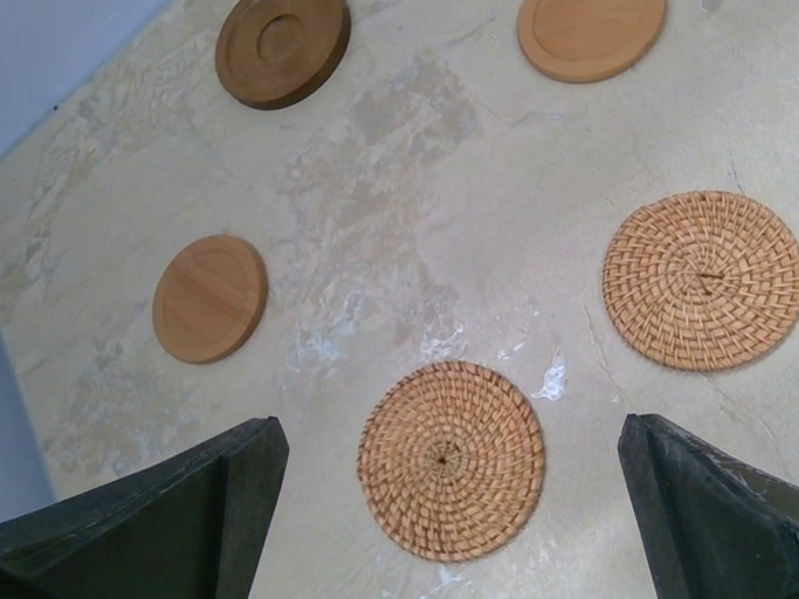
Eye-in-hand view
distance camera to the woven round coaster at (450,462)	322 millimetres
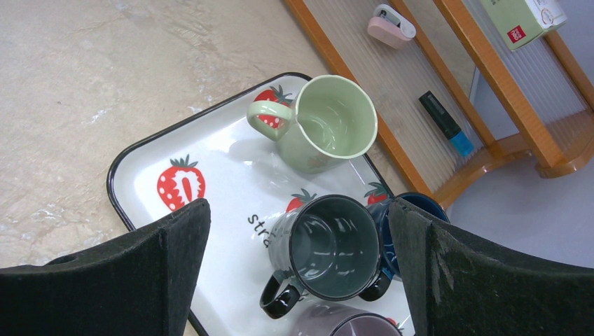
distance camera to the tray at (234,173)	334 millimetres
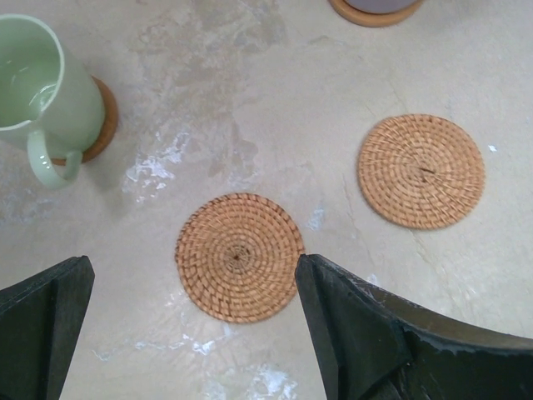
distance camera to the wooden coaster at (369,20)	314 millimetres
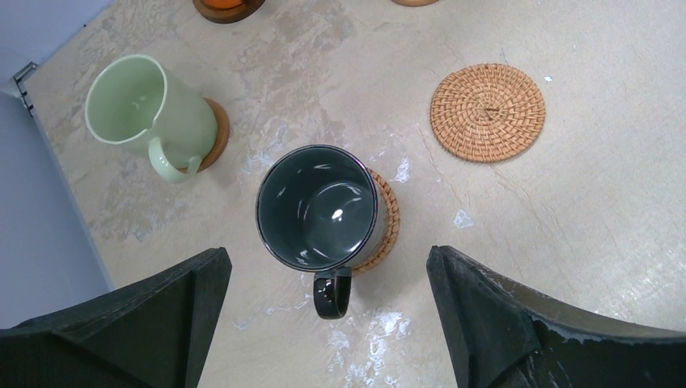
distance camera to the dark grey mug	326 millimetres
